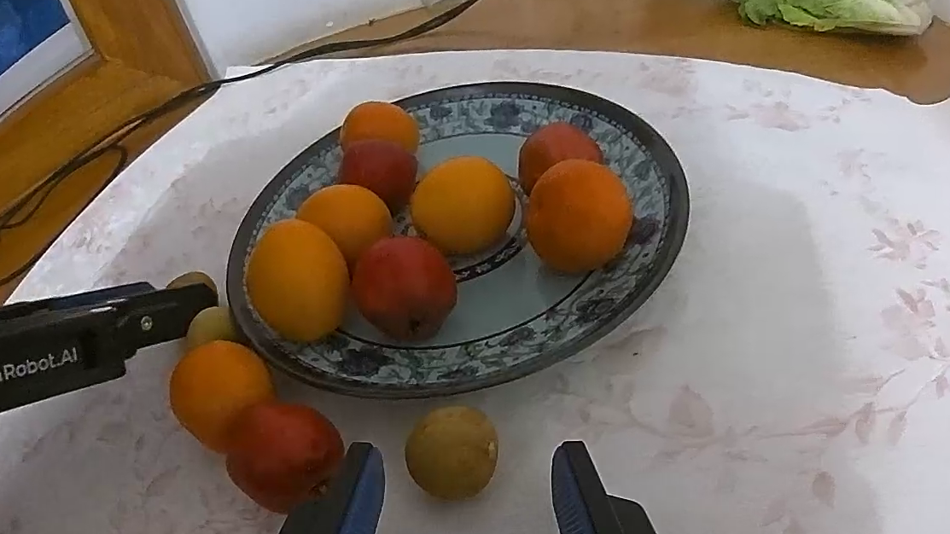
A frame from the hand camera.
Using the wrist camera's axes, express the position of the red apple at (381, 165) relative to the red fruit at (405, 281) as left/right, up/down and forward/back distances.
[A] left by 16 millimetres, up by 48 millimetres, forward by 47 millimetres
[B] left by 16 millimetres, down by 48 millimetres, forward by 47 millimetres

A

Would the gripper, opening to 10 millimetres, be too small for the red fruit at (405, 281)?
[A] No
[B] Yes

B

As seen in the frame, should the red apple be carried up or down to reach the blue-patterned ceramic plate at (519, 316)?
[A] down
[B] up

A

